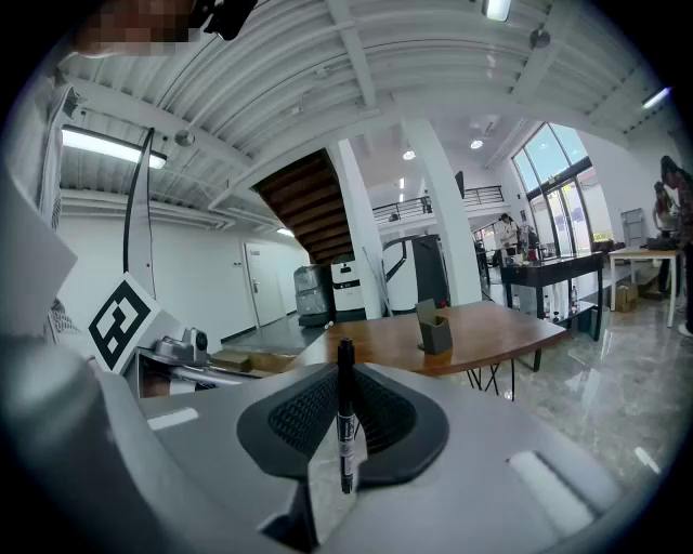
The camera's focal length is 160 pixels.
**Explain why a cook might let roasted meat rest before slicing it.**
Resting helps the meat keep more of its juices when it is cut.

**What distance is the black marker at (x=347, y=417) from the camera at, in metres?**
0.10 metres.

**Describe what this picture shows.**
A fisheye view from a gripper holding a black marker in a bright, white-walled room with a wooden table, a staircase and large windows.

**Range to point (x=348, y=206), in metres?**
1.56 metres.

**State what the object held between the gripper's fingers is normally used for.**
Writing or drawing.

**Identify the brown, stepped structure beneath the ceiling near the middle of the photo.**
It is a staircase seen from below.

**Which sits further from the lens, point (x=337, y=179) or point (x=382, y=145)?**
Point (x=382, y=145).

